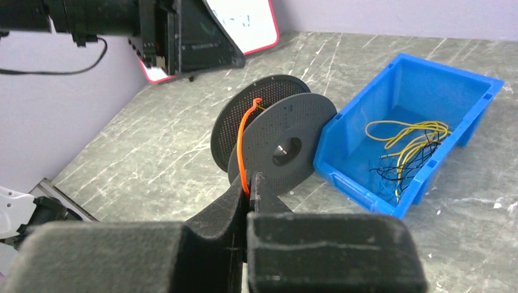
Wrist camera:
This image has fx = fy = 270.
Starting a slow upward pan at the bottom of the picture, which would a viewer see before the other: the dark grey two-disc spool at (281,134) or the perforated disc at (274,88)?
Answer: the dark grey two-disc spool
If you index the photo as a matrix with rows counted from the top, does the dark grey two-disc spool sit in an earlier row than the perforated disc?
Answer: no
